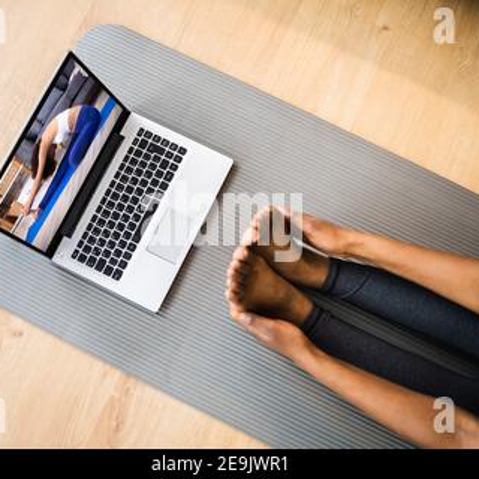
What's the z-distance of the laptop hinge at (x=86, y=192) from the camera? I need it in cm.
148.9

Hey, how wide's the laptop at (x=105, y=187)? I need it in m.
0.390

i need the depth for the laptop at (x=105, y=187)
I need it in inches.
59.8

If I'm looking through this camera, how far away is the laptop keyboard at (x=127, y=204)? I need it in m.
1.522

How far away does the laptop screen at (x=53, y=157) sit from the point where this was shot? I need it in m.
1.398

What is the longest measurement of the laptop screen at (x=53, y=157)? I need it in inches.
12.6

